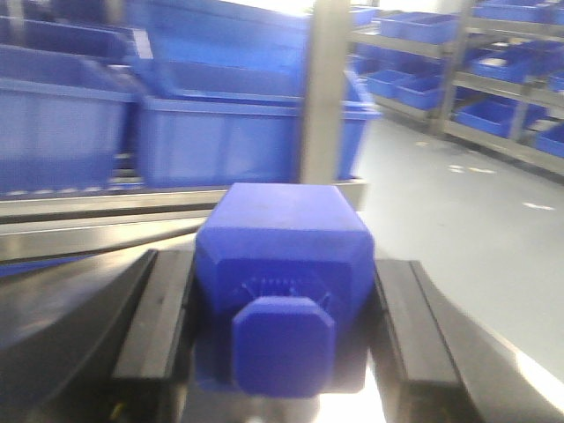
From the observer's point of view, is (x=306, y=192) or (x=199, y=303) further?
(x=306, y=192)

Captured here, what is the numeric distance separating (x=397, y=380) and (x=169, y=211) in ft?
2.303

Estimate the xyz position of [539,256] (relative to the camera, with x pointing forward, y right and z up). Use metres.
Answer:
(2.224, 1.353, -0.331)

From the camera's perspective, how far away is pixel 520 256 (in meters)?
2.226

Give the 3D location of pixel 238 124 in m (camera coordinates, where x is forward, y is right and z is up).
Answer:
(0.767, -0.061, 0.119)

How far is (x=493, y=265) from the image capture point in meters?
2.137

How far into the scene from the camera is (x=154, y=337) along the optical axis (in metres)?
0.084

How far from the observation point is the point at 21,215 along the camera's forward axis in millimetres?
629

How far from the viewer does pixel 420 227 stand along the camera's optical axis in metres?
2.583

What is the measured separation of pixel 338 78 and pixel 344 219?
676 millimetres

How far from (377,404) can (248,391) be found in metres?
0.439

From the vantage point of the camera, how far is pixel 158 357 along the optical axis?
7.8 cm

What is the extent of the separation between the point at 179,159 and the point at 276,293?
2.216 feet

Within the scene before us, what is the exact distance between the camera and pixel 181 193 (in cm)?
74.9

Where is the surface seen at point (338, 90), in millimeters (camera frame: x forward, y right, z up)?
(752, 114, 176)

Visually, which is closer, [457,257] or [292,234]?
[292,234]

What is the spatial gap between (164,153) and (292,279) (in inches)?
26.33

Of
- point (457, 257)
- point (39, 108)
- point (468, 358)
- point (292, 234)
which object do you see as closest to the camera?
point (468, 358)

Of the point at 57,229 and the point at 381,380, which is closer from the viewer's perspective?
the point at 381,380

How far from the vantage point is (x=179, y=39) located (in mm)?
1036

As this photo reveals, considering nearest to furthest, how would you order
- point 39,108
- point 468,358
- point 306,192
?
point 468,358 → point 306,192 → point 39,108

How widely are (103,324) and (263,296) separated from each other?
3.1cm

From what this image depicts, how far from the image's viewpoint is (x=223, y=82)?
3.102 ft
